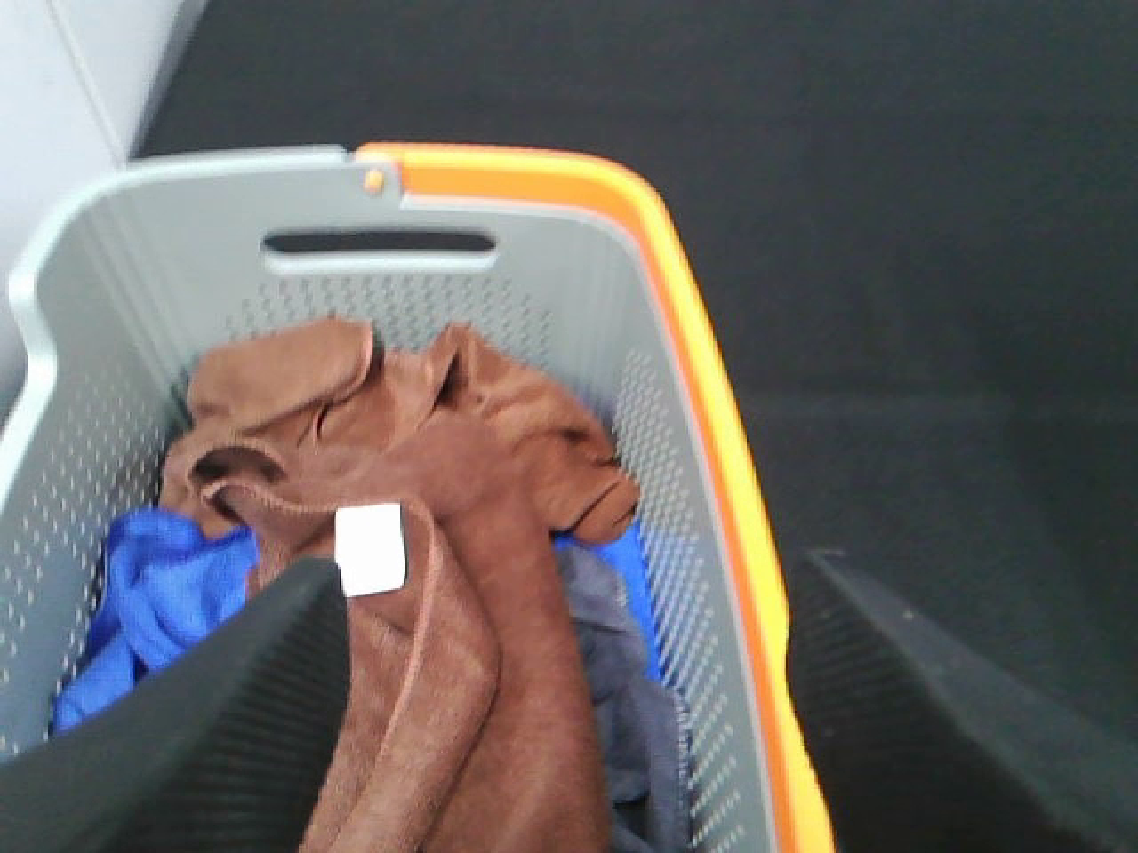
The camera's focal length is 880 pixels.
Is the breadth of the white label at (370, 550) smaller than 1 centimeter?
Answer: No
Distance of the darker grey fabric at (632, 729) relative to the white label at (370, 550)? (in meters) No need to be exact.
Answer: ~0.13 meters
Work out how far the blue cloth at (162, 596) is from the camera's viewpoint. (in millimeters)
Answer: ~369 millimeters
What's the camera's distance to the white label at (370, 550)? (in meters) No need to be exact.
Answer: ~0.35 meters
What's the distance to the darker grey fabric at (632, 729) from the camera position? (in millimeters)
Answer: ~353 millimeters
